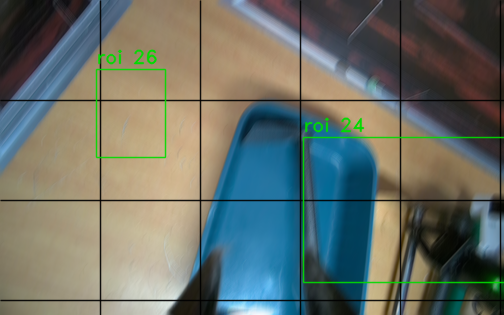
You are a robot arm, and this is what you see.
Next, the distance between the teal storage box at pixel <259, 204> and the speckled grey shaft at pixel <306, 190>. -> Approximately 0.085 metres.
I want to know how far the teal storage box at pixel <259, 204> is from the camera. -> Approximately 0.314 metres.
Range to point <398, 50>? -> Approximately 0.338 metres.
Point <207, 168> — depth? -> Approximately 0.306 metres.
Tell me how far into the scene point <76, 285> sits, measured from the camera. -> Approximately 0.242 metres.
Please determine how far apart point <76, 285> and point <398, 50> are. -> Approximately 0.639 metres.
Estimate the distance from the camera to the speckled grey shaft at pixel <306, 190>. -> Approximately 0.296 metres.
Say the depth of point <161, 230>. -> Approximately 0.276 metres.
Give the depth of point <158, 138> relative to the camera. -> Approximately 0.296 metres.
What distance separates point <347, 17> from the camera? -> Approximately 0.328 metres.
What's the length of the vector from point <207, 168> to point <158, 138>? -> Approximately 0.093 metres.
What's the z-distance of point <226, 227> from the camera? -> Approximately 0.294 metres.
